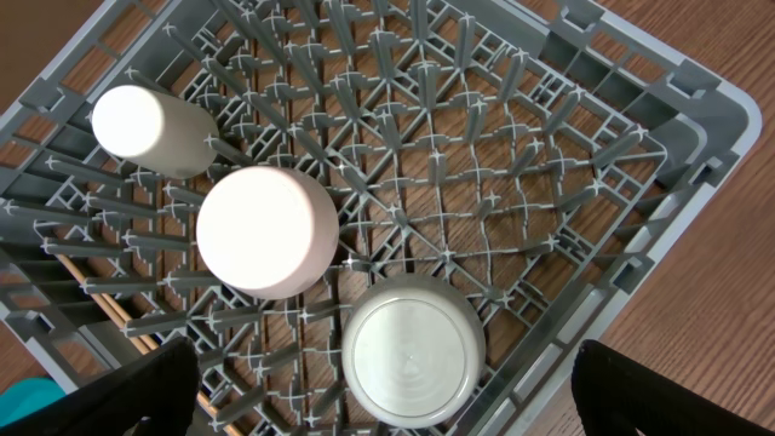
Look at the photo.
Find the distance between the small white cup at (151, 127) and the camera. 304 mm
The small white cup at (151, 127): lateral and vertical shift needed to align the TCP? 183 mm to the left; 8 mm up
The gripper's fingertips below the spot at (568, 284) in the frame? yes
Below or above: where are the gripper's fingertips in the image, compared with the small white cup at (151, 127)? below
